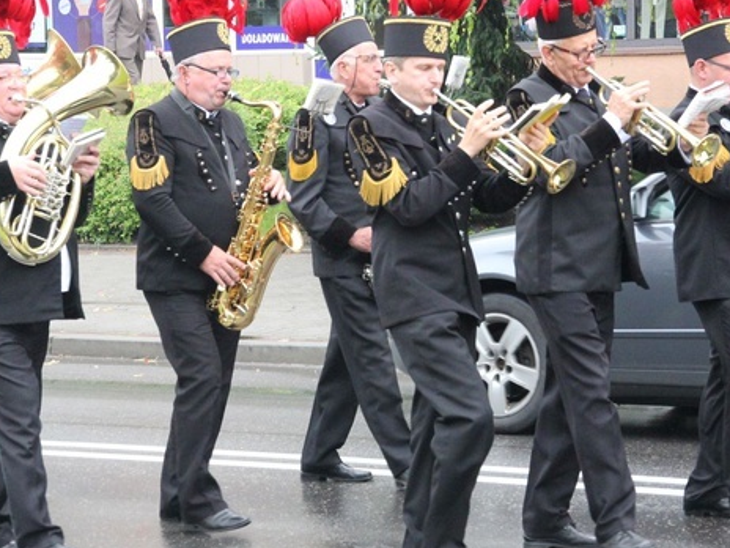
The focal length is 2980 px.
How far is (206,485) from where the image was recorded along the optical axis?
12.8 metres

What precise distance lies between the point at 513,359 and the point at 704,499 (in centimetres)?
322

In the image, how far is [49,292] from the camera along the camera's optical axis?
11825 millimetres

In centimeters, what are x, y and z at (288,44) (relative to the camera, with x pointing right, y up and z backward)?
(-113, 338, -4398)

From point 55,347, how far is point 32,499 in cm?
1041

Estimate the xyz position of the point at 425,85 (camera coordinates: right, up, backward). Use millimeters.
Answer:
(220, 683, -10821)

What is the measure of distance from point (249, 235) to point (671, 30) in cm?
2273

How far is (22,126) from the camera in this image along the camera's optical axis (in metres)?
11.6

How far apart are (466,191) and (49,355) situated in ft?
38.3

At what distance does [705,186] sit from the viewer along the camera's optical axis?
1226 centimetres

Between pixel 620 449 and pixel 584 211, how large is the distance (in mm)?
930

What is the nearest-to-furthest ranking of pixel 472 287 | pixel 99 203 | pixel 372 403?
pixel 472 287 → pixel 372 403 → pixel 99 203

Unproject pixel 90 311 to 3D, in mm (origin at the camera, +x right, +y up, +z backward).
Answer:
(-2167, -292, -23522)

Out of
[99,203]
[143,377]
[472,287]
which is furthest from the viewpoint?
[99,203]

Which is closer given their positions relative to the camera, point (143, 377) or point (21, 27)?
point (21, 27)

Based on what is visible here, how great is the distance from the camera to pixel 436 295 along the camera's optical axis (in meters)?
10.7

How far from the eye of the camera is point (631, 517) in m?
11.3

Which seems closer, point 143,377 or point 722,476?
point 722,476

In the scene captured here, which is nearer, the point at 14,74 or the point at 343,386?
the point at 14,74

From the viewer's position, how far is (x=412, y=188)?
10508 millimetres

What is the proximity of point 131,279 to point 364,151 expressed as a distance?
15171mm

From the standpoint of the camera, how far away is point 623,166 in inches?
461

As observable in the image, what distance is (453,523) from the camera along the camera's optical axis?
418 inches
